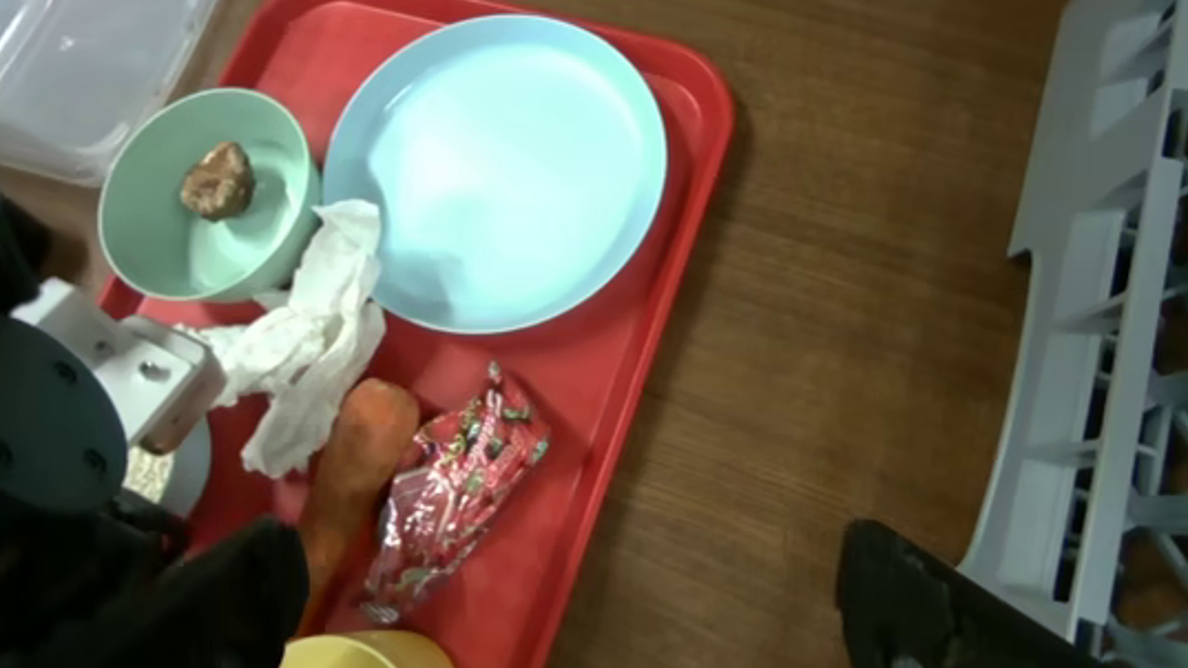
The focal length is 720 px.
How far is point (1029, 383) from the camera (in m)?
0.28
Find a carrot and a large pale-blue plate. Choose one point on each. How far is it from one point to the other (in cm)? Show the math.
Carrot: pixel (379, 416), depth ≈ 33.1 cm
Large pale-blue plate: pixel (501, 136), depth ≈ 40.2 cm
Offset across the image ≈ 15.3 cm
Depth offset = 40.2 − 33.1 = 7.1 cm
Straight-line distance = √(offset across the image² + depth offset²) = √(15.3² + 7.1²) = 16.9 cm
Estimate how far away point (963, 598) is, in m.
0.07
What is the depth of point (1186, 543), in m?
0.29
